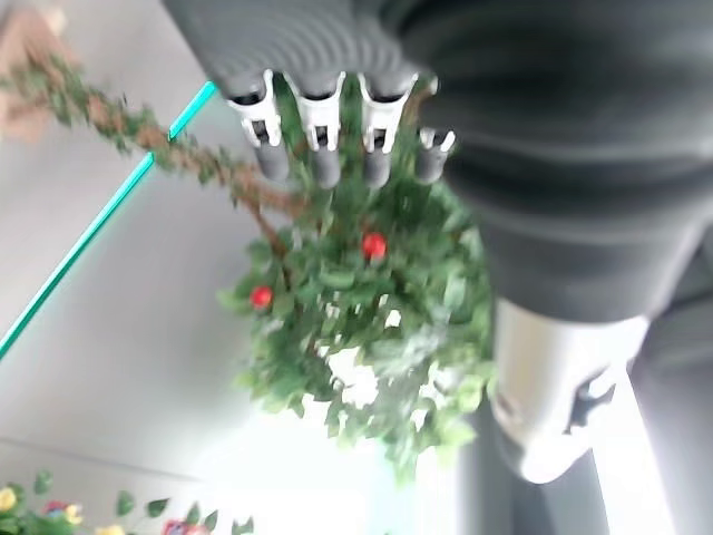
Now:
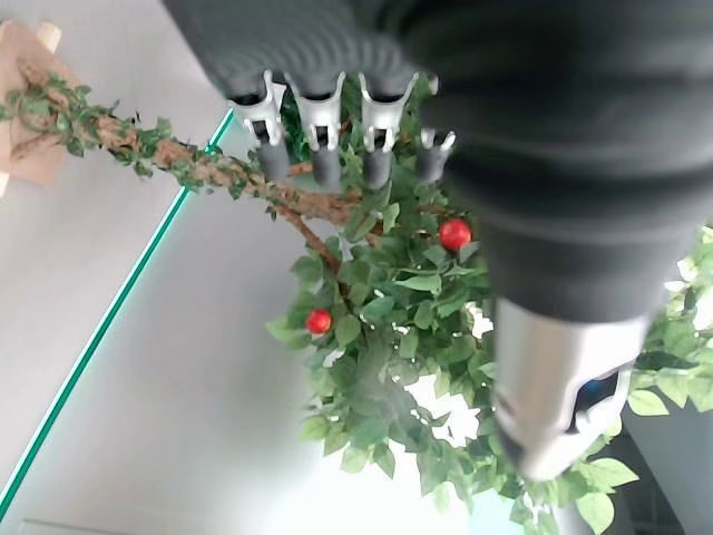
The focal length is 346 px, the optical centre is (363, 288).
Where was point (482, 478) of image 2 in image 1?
[372, 430]
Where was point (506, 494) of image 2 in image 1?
[385, 441]
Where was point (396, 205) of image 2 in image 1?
[332, 213]
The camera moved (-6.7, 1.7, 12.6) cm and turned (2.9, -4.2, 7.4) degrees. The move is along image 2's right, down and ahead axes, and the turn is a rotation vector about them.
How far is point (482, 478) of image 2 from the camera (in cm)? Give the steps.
In image 1: (372, 430)
Lens distortion: small
With the camera's turn undone = (372, 430) rotated by (-2.9, 4.2, -7.4) degrees = (418, 448)
Shift in x = 418 - 482 = -64 px
Pixels from centre = 418 - 363 = 55 px
Depth = (focal length * move right - pixels from centre * move ahead) / shift = (346 * (-6.7) - 55 * 12.6) / (-64) = (-2318.2 - 693) / (-64) = -3011.2 / (-64) = 47.0 cm
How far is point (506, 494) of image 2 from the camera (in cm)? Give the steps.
In image 1: (385, 441)
Lens distortion: small
With the camera's turn undone = (385, 441) rotated by (-2.9, 4.2, -7.4) degrees = (433, 458)
Shift in x = 433 - 506 = -73 px
Pixels from centre = 433 - 363 = 70 px
Depth = (focal length * move right - pixels from centre * move ahead) / shift = (346 * (-6.7) - 70 * 12.6) / (-73) = (-2318.2 - 882) / (-73) = -3200.2 / (-73) = 43.8 cm
